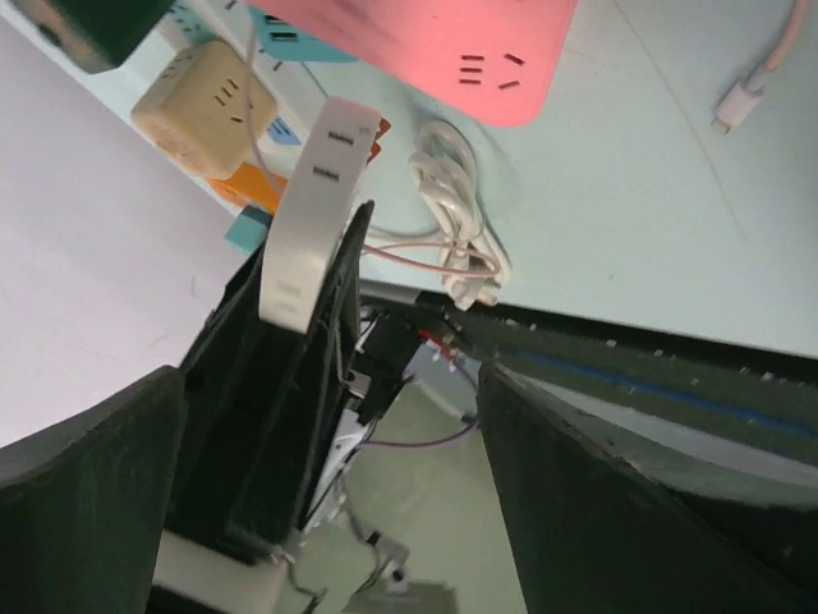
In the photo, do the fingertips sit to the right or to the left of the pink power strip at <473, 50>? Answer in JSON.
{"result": "left"}

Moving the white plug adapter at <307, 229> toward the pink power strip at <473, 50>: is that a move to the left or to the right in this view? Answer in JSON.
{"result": "right"}

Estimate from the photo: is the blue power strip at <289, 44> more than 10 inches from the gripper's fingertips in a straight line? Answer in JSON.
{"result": false}

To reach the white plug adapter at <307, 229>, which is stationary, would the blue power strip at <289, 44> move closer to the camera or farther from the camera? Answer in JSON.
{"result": "closer"}

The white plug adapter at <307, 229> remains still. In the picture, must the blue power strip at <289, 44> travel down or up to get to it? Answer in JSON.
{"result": "down"}

